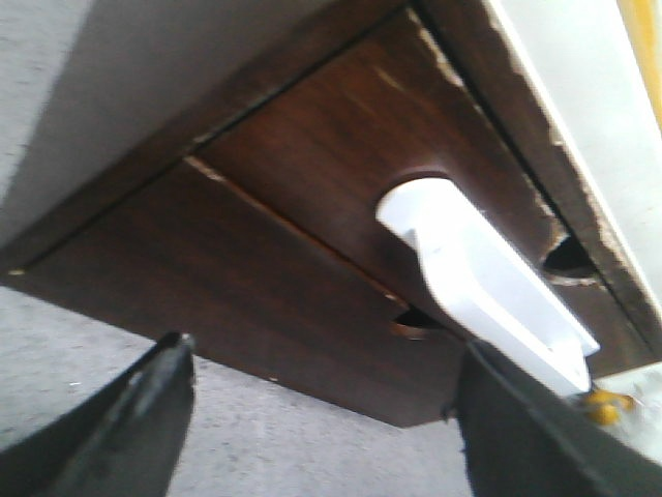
Taking 10 centimetres as the threshold, is the spot at pixel column 56, row 207 beyond it from the camera? Return JSON.
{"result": true}
Would the spot at pixel column 69, row 249 be more than 30 centimetres from the camera in this shot? Return JSON.
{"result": false}
Tell me: the spot at pixel column 521, row 167 or the spot at pixel column 639, row 206, which is nearer the camera? Return JSON.
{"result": "spot at pixel column 521, row 167"}
Estimate how far from the lens the spot at pixel column 128, row 225 is. Use centimeters. Return JSON.
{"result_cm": 18.3}
Report the depth value at the spot at pixel column 297, row 115. Use centimeters. Return JSON.
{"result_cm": 15.1}
I want to know how far the spot at pixel column 126, row 333 is from the camera. Use centimeters. Return JSON.
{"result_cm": 25.1}
Determine the distance from the spot at pixel column 69, row 249 to the spot at pixel column 56, row 207. Use centimeters. Return JSON.
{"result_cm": 2.2}
